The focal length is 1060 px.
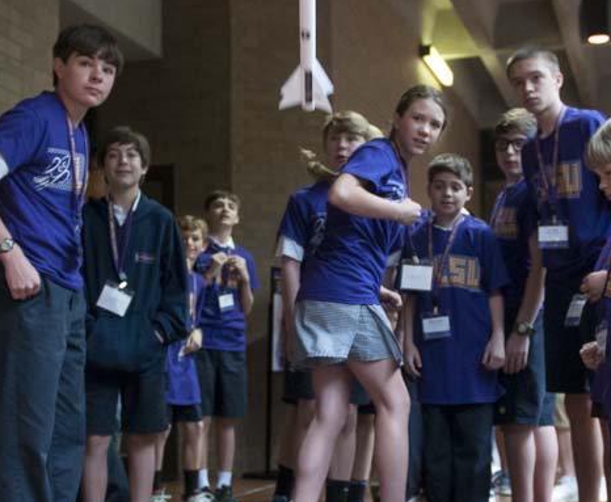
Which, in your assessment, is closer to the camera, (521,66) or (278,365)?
(521,66)

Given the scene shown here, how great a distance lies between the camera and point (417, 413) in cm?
612

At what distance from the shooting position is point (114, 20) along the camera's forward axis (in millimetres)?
7640

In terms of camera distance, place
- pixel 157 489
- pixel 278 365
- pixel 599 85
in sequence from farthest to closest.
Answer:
pixel 599 85 > pixel 278 365 > pixel 157 489

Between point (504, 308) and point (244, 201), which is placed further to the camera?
point (244, 201)

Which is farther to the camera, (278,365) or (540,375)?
(278,365)

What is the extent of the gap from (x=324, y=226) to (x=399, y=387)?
64 centimetres

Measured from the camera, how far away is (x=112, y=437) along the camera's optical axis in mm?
3973

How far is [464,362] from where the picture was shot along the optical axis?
4.16 m

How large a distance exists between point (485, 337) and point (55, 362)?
1.78 meters

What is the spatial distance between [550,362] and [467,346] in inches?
14.8

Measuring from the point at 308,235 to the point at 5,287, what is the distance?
4.61ft

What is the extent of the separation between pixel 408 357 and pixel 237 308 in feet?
7.86

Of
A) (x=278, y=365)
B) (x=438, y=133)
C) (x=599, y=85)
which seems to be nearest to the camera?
(x=438, y=133)

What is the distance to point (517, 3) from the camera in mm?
11205

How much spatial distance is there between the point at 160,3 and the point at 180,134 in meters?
1.07

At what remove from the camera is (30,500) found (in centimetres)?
315

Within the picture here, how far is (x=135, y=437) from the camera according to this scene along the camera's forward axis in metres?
3.96

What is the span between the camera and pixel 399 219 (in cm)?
335

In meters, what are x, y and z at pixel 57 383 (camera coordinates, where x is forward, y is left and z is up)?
(3.23, 0.77, -0.41)

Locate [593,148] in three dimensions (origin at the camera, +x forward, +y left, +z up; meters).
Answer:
(3.00, -0.81, 0.29)

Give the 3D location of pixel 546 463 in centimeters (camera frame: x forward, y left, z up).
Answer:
(436, -100, -88)

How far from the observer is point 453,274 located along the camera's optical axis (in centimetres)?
427
